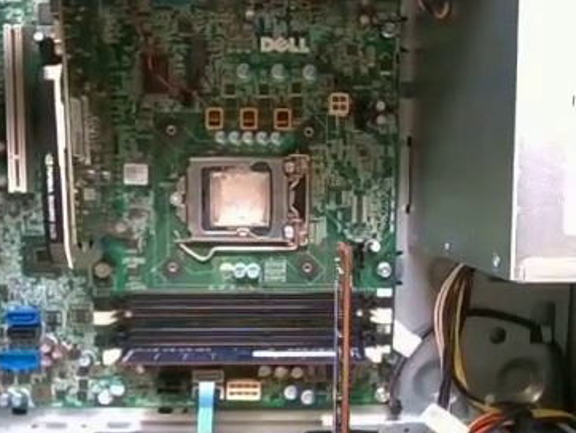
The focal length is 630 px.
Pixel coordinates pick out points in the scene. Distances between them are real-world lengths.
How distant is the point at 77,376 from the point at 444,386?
210 millimetres

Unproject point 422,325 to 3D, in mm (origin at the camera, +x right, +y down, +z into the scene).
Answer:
(79, 64, 367)

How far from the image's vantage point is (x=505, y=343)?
1.214 ft

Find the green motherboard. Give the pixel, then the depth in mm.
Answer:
(177, 80), 347 mm

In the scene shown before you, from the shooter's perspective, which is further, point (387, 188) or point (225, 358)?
point (387, 188)

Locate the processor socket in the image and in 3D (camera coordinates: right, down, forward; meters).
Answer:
[237,199], at (-0.027, -0.009, 0.344)

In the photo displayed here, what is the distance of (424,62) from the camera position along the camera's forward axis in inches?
13.33

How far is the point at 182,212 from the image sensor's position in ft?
1.141

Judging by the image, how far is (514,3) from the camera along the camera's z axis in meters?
0.214

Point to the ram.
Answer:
(344,335)

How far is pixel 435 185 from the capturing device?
0.311 meters

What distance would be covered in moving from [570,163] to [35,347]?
0.288m

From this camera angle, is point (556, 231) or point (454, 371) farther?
point (454, 371)

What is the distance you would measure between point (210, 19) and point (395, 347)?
209mm

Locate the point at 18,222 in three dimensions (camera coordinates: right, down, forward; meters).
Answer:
(-0.148, 0.003, 0.346)

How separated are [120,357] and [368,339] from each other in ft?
0.438

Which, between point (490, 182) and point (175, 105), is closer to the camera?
point (490, 182)

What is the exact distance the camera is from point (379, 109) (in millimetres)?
346

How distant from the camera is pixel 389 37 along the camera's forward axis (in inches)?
13.79

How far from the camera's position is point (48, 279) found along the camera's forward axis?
1.141 feet
